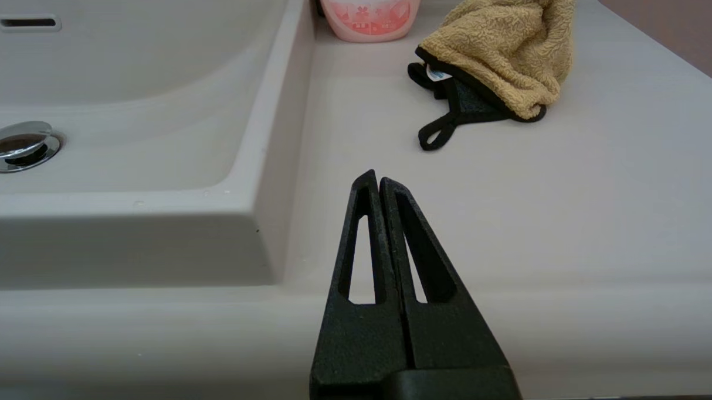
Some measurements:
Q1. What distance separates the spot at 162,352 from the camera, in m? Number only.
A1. 0.182

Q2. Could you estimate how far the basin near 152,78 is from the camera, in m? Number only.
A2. 0.410

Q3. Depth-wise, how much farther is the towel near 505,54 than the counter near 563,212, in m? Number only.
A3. 0.057

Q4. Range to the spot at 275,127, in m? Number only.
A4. 0.233

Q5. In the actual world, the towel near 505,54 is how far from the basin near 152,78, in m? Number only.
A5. 0.359

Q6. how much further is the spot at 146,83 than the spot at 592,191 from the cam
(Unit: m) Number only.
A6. 0.155

